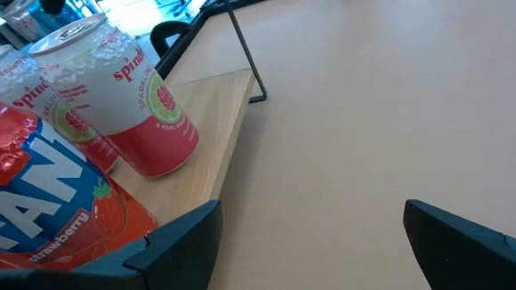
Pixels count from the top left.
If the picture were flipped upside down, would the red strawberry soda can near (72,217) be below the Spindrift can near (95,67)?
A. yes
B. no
B
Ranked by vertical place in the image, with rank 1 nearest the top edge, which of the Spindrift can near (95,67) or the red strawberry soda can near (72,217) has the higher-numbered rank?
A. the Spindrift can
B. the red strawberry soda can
B
